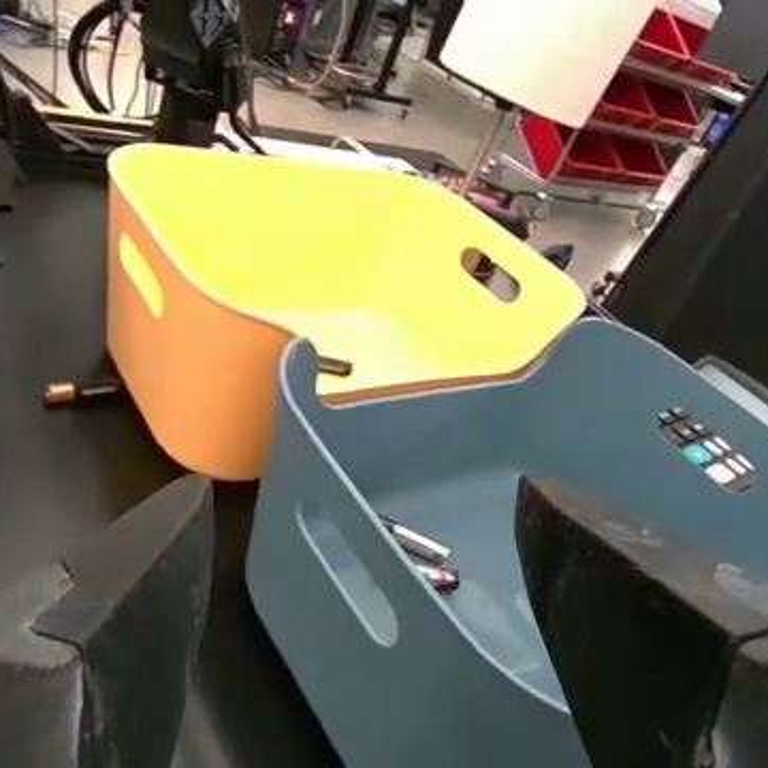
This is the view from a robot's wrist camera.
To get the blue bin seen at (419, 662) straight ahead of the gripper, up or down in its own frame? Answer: Down.
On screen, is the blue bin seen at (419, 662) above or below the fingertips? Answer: Below.
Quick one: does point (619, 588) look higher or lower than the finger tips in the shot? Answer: Lower.
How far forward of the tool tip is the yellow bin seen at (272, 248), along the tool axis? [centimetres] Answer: 41.8 centimetres.
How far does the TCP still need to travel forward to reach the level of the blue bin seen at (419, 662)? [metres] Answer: 0.074 metres.
